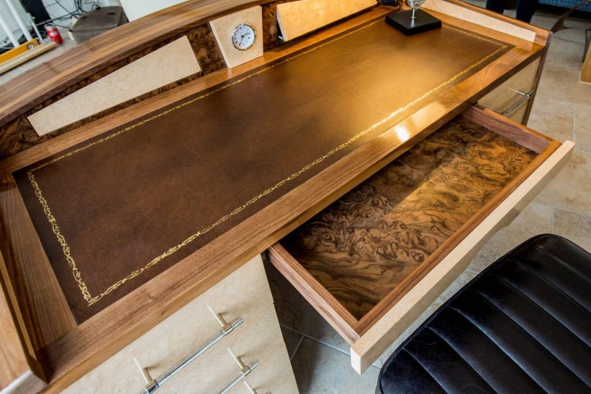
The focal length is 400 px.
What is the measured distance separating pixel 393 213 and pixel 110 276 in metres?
0.53

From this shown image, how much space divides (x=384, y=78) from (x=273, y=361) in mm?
715

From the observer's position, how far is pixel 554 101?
218 centimetres

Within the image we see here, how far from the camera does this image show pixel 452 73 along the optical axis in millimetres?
978

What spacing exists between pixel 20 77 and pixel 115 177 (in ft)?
1.26

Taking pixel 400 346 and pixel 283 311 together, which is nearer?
pixel 400 346

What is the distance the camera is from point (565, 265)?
2.77ft

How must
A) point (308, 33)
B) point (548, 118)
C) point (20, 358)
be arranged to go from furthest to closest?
point (548, 118), point (308, 33), point (20, 358)

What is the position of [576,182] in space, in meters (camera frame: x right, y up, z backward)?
(1.20, 0.06, -1.75)

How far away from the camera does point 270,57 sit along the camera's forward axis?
42.7 inches

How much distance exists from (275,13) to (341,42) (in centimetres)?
21

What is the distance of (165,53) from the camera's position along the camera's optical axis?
934mm

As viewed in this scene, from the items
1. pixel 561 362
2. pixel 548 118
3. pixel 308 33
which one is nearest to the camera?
pixel 561 362

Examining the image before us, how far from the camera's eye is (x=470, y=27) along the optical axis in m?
1.17

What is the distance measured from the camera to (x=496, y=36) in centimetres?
111

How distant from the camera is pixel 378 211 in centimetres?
82

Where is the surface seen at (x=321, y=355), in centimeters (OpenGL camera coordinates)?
(8, -50, -127)

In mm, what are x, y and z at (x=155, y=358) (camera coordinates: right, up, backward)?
(-216, -248, -599)

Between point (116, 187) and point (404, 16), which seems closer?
point (116, 187)

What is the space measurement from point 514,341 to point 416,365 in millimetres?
184

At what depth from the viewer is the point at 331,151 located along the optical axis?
78 cm

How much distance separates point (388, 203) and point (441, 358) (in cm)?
31

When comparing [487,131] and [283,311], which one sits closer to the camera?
[487,131]
